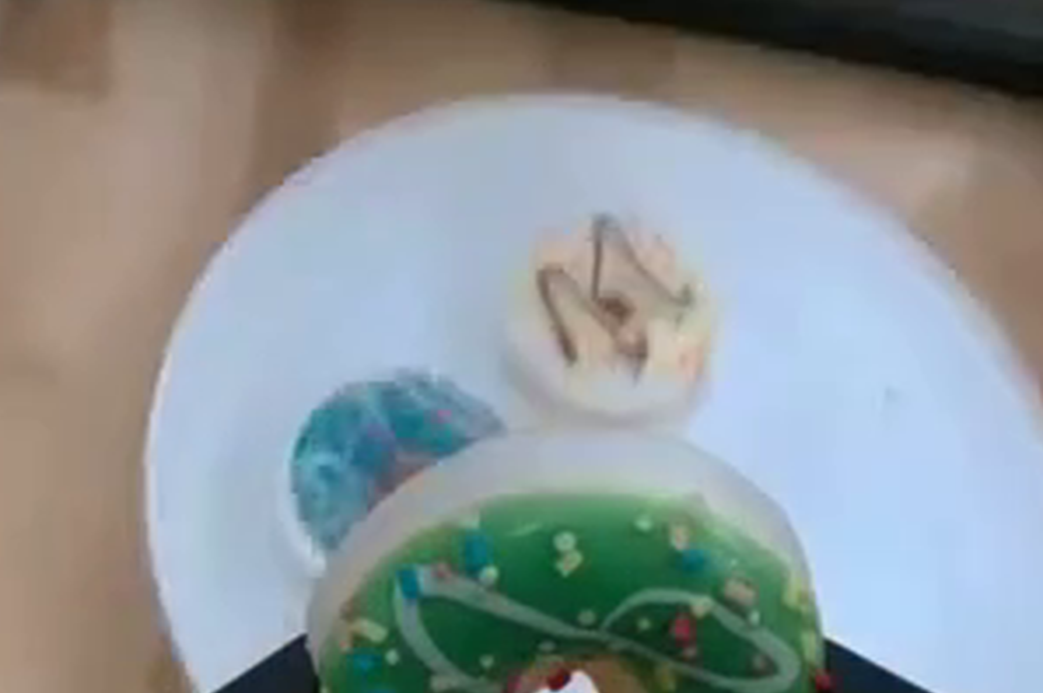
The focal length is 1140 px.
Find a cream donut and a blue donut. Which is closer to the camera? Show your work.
Cream donut: pixel (610, 306), depth ≈ 25.7 cm
Blue donut: pixel (372, 446), depth ≈ 22.9 cm
Comparison: 22.9 < 25.7
Answer: blue donut
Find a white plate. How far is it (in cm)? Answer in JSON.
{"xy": [908, 516], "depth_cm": 25.6}
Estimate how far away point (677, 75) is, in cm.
32.8
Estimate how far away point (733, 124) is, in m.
0.324
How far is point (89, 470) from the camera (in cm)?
23.8
